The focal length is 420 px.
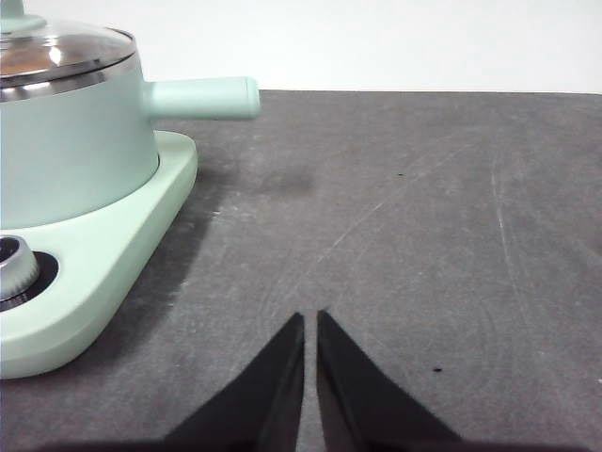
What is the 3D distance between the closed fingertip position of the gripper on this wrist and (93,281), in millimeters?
157

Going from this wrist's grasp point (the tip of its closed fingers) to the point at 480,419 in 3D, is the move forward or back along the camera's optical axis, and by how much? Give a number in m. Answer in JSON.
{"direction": "forward", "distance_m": 0.100}

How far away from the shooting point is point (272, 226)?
370mm

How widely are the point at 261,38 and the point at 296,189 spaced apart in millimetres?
359

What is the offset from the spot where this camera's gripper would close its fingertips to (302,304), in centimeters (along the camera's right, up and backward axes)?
(-0.5, -2.6, -16.8)

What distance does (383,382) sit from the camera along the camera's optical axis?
0.08 metres

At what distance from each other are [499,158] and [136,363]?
42.2 centimetres

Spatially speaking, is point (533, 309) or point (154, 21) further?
point (154, 21)

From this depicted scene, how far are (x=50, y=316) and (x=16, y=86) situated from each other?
4.98 inches

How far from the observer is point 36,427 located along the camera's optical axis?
21.8cm

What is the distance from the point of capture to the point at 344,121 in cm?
57.8

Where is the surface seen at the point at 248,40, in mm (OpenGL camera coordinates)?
(-94, 289, -669)

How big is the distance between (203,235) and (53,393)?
15.8cm

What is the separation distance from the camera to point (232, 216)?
0.38m

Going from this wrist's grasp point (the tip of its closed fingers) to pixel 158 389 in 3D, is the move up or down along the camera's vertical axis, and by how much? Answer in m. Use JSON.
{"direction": "down", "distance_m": 0.062}

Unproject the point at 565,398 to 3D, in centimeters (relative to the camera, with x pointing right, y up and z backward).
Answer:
(14.1, -9.6, -23.3)

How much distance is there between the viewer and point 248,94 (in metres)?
0.31

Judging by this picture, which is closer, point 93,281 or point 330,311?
point 93,281

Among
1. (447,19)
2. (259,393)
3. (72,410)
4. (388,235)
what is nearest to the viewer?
(259,393)

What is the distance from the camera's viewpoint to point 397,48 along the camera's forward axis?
0.66m

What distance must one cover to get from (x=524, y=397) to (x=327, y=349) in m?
0.19

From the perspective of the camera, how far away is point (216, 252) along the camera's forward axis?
339 mm

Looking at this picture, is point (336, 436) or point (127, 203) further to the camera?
point (127, 203)

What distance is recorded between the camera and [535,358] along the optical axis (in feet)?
0.84

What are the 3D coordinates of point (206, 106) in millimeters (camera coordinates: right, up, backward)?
(-74, 85, -308)

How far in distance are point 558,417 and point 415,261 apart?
13.8cm

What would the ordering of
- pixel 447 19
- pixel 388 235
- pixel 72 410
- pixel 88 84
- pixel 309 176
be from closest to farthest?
pixel 72 410, pixel 88 84, pixel 388 235, pixel 309 176, pixel 447 19
